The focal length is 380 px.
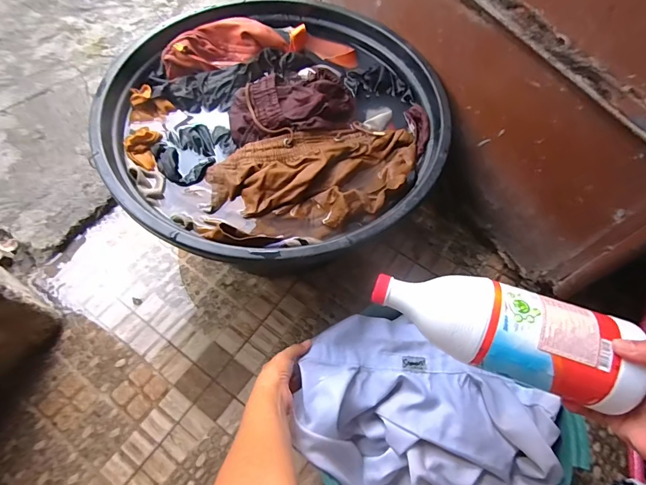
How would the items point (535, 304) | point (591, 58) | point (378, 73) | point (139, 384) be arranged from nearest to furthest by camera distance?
1. point (535, 304)
2. point (591, 58)
3. point (139, 384)
4. point (378, 73)

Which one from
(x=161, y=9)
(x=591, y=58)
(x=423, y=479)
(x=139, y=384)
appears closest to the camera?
(x=591, y=58)

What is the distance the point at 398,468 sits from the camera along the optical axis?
0.526 m

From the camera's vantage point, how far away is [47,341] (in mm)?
660

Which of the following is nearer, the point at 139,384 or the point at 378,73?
the point at 139,384

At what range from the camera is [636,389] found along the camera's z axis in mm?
321

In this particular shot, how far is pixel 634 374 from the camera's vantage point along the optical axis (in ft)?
1.056

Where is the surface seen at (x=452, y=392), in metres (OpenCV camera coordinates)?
(0.188, 0.218, 0.555)

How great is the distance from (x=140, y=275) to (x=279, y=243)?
0.356m

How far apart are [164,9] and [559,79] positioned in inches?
41.30

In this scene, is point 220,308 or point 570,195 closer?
point 570,195

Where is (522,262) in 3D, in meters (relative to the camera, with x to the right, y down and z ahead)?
(0.373, 0.038, 0.713)

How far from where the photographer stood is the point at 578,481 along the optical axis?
1.948ft

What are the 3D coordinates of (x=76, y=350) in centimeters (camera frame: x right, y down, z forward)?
(-42.6, 18.7, 67.0)

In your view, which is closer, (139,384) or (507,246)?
(139,384)

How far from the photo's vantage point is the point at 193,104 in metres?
0.668

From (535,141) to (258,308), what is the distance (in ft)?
1.763

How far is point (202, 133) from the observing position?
63.6 cm

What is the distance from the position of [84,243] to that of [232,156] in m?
0.385

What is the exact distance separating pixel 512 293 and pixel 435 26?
0.503m

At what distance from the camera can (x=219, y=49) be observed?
2.421ft

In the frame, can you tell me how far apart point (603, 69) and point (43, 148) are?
39.81 inches

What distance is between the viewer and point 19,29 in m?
1.031
